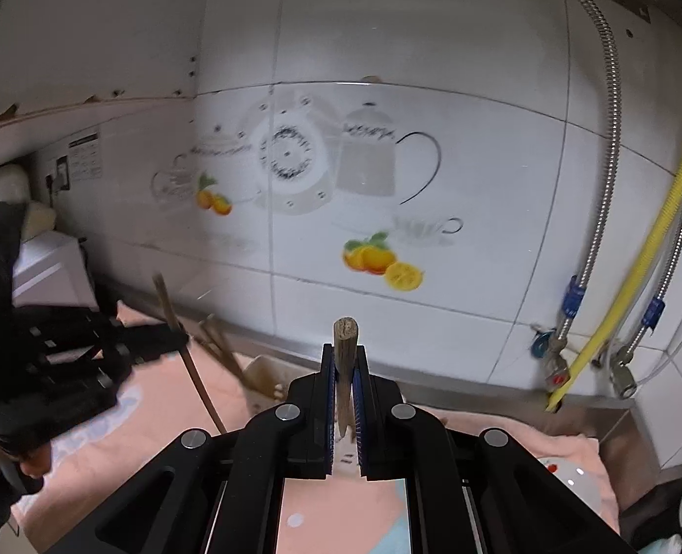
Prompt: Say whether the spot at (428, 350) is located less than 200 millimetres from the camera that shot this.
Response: no

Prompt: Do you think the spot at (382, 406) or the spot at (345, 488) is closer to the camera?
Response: the spot at (382, 406)

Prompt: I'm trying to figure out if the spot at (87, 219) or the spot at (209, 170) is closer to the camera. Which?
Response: the spot at (209, 170)

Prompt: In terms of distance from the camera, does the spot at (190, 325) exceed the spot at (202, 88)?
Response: yes

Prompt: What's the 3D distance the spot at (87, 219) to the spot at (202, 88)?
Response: around 458 millimetres

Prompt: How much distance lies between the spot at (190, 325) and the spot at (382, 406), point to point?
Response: around 478 millimetres

